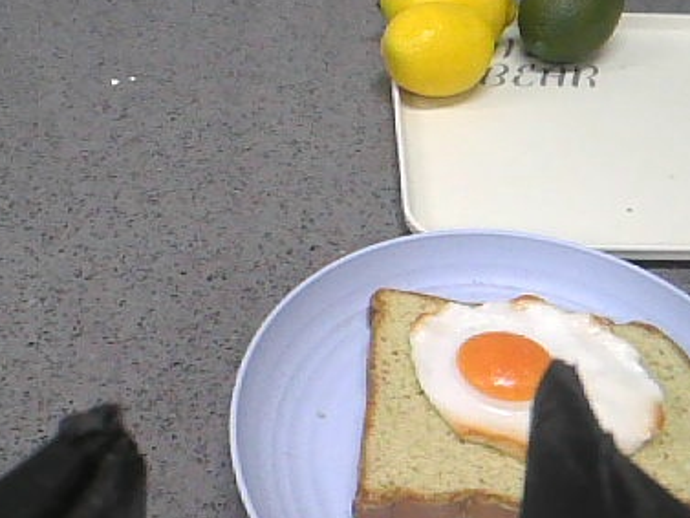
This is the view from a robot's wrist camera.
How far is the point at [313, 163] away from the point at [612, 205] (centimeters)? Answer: Roughly 17.2 centimeters
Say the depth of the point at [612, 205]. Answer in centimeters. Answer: Roughly 50.3 centimeters
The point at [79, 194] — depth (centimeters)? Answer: Roughly 49.9 centimeters
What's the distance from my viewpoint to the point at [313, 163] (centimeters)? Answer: Roughly 52.8 centimeters
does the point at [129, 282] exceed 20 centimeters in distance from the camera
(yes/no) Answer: Yes
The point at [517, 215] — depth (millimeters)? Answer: Roughly 494 millimeters
